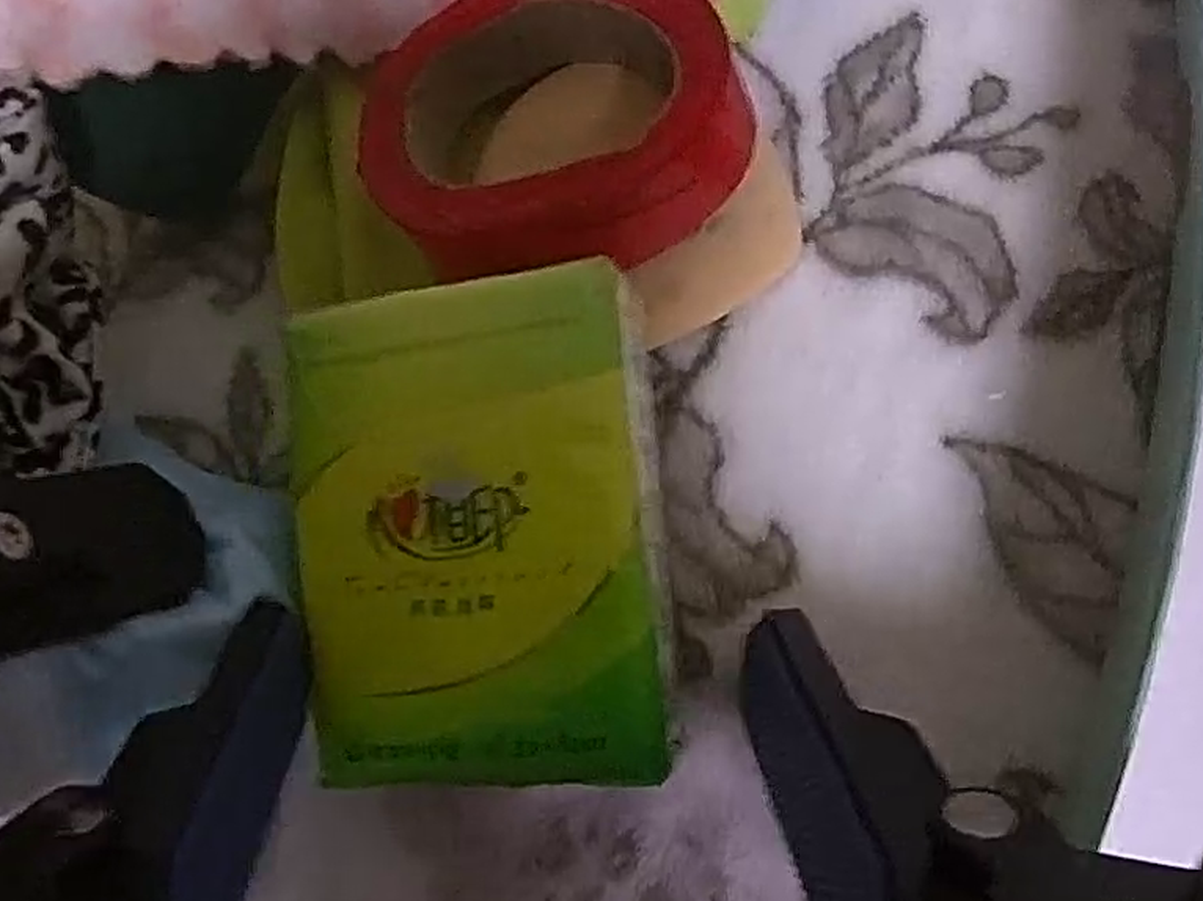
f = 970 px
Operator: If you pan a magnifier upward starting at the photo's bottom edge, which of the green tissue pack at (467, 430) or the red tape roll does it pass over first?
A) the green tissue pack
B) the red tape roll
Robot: A
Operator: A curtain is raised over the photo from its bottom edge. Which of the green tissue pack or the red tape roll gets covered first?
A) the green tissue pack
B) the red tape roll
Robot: A
